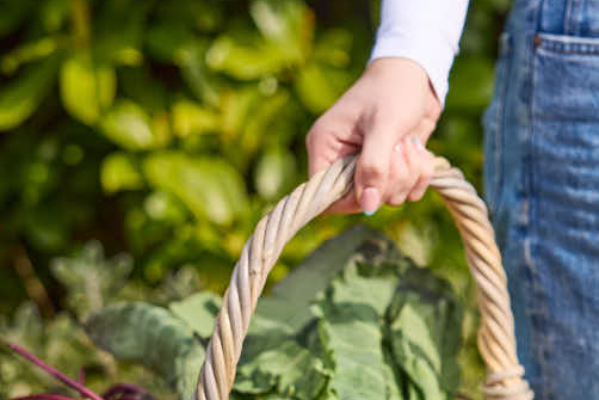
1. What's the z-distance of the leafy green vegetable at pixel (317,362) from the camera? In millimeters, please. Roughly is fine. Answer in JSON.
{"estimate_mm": 1072}
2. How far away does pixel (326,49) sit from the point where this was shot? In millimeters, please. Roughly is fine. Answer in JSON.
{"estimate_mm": 1410}
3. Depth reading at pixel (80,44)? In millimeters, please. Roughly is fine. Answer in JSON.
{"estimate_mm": 1366}
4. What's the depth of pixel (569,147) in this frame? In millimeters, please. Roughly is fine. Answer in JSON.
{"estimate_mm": 1033}
